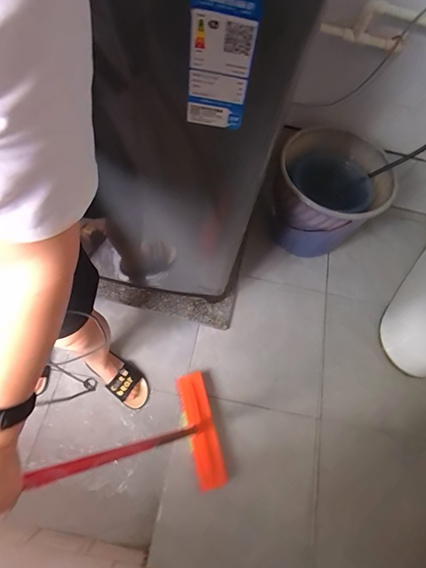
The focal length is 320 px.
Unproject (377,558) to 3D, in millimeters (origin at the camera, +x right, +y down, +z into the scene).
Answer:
(386, 642, 756)

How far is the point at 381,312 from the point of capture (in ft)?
3.343

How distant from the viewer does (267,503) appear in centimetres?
84.6

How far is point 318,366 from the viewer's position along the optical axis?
0.930 meters

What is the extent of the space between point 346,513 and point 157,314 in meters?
0.756

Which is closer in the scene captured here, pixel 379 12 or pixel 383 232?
pixel 379 12

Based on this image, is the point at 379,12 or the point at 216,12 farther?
the point at 379,12

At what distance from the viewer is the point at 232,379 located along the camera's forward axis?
94.2 cm

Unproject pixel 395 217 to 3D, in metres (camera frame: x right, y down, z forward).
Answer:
(0.685, -0.248, 1.185)

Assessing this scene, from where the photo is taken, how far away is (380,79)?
0.921 m

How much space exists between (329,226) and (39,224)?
77.9 cm

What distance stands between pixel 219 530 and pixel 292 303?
0.654 m

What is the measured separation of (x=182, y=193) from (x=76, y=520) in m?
0.905

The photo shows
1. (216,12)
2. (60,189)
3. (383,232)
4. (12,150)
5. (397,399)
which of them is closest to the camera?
(12,150)

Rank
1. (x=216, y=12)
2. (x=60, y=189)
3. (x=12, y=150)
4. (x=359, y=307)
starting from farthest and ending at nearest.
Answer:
(x=359, y=307) → (x=216, y=12) → (x=60, y=189) → (x=12, y=150)

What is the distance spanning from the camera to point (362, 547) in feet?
2.527

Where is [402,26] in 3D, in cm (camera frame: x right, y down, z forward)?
(40.2, -54.6, 66.3)

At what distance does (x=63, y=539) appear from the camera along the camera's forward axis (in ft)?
2.753

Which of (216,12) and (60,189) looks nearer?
(60,189)

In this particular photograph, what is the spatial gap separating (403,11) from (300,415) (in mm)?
964

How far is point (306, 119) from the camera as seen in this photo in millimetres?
900

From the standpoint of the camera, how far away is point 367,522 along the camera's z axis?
2.536 ft

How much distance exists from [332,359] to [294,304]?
216mm
